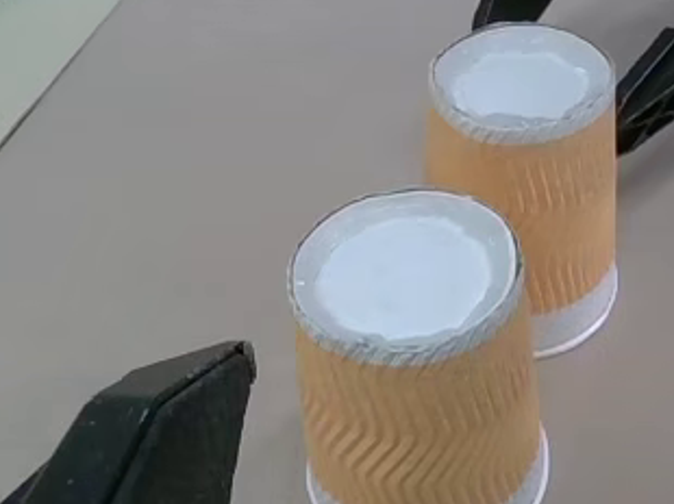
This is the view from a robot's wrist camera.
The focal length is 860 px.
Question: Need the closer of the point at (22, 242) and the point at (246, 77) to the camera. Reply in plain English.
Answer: the point at (22, 242)

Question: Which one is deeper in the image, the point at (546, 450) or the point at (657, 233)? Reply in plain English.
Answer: The point at (657, 233) is farther.

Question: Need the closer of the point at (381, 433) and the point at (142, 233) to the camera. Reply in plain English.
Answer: The point at (381, 433), it seems.

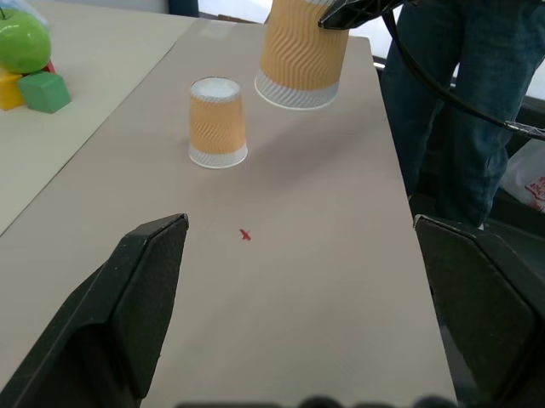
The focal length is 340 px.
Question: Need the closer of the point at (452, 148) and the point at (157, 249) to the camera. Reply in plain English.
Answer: the point at (157, 249)

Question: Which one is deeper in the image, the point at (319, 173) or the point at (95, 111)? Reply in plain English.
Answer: The point at (95, 111) is farther.

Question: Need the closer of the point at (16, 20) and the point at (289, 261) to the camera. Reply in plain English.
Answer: The point at (289, 261), it seems.

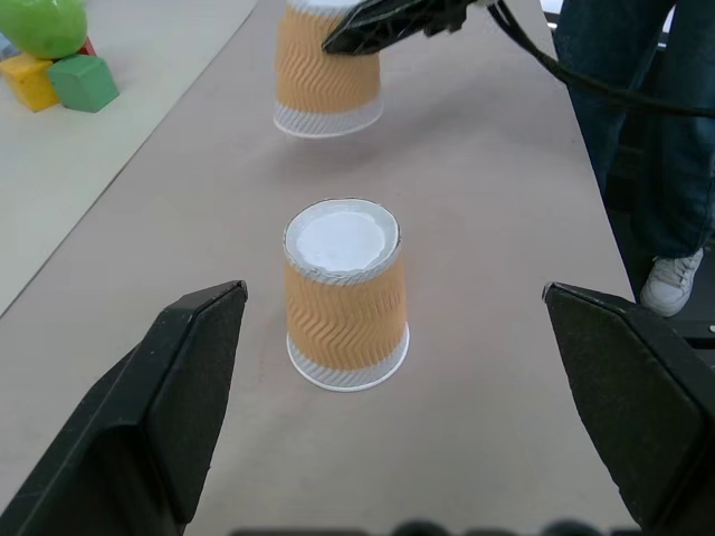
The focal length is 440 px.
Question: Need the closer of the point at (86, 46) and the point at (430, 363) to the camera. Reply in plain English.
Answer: the point at (430, 363)

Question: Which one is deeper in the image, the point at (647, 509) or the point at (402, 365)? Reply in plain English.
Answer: The point at (402, 365) is farther.

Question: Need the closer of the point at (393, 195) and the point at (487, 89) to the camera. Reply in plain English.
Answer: The point at (393, 195), it seems.

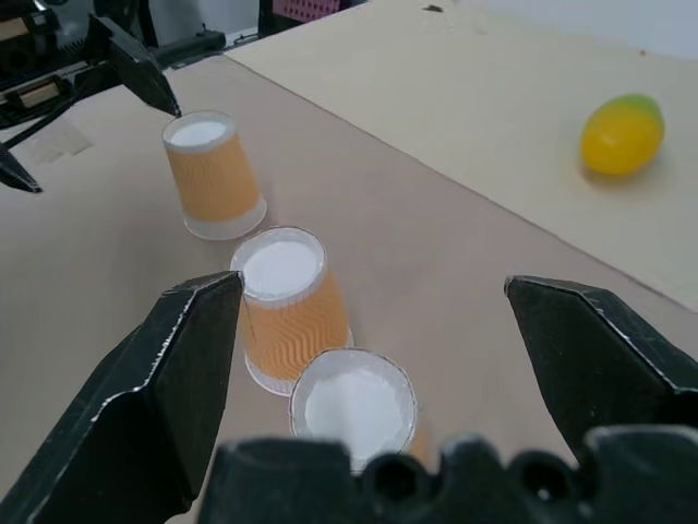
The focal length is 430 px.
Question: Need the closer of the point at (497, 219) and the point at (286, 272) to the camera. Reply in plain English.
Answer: the point at (286, 272)

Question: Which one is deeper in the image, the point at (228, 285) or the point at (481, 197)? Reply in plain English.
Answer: The point at (481, 197) is farther.

